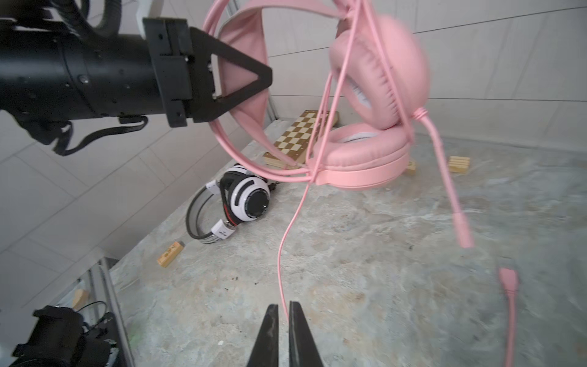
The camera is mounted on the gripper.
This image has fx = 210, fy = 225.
Pushing the white-and-black plastic headset at (241, 189) to the pink headset at (359, 156) moves it, in depth from the camera, closer
Left/right direction to push the pink headset at (359, 156) to the white-and-black plastic headset at (241, 189): left.
